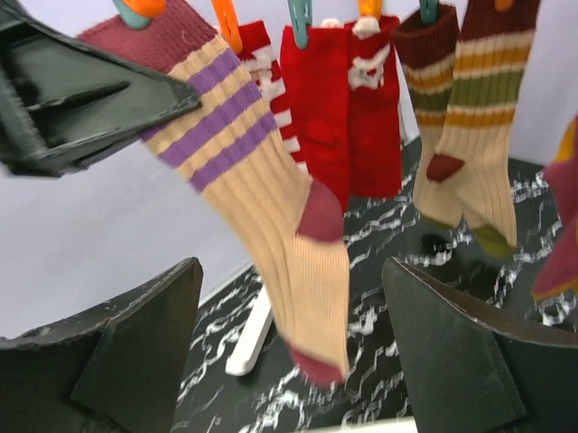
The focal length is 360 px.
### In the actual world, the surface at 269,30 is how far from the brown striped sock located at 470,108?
approx. 0.348 meters

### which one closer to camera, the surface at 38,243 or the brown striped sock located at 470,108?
the brown striped sock located at 470,108

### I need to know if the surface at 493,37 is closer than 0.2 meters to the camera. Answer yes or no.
no

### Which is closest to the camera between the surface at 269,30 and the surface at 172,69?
the surface at 172,69

